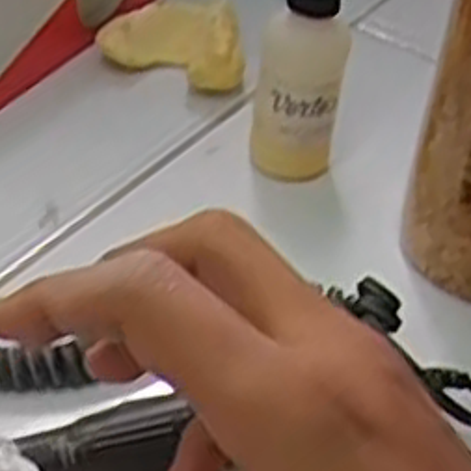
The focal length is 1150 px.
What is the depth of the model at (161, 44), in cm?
54.9
